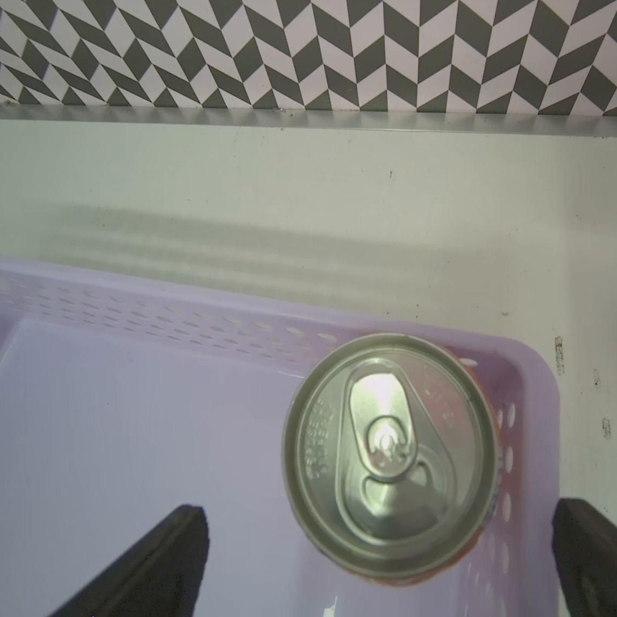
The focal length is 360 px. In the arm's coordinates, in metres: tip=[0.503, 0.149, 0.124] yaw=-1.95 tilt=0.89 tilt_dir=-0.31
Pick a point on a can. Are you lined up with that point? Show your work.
Can: pixel (391, 452)
Going straight down, the gripper lands at: (374, 517)
Gap right in the picture: about 0.005 m
Gap up in the picture: about 0.014 m
Picture right, in the arm's axes = (cos(yaw), sin(yaw)) = (cos(-1.95), sin(-1.95)) = (-0.370, -0.929)
Picture up, in the arm's axes = (-sin(yaw), cos(yaw)) = (0.929, -0.370)
Move = gap right * picture right + gap up * picture up = 0.005 * (-0.370, -0.929) + 0.014 * (0.929, -0.370) = (0.011, -0.010) m
Goal = tip + move = (0.503, 0.149) + (0.011, -0.010) = (0.514, 0.139) m
Length of the move = sqrt(0.011^2 + (-0.010)^2) = 0.015 m
Lined up (within 0.02 m)? 0.015 < 0.02, so yes
